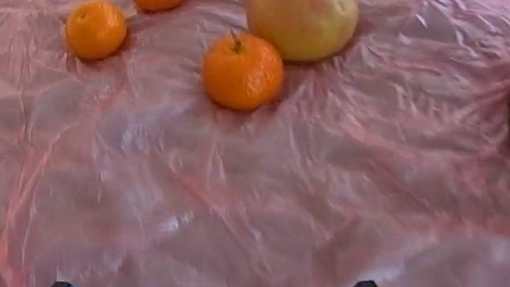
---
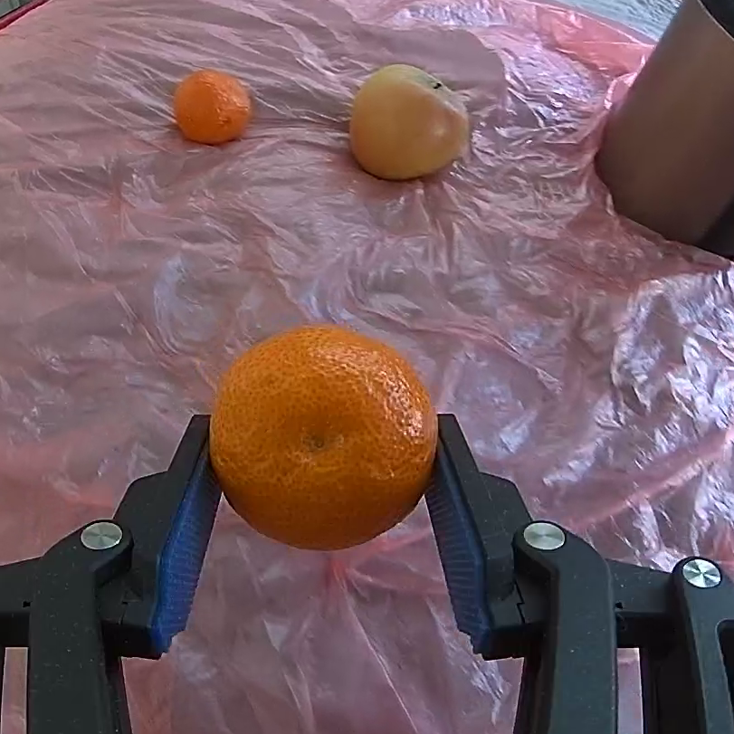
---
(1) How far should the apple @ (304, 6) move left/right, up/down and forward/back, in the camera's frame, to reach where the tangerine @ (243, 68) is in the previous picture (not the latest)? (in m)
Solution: left by 0.037, down by 0.041, back by 0.002
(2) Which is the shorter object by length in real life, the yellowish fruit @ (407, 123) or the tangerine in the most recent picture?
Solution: tangerine
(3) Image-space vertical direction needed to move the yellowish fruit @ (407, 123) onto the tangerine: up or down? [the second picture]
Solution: down
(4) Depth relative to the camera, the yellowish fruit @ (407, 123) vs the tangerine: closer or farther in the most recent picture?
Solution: farther
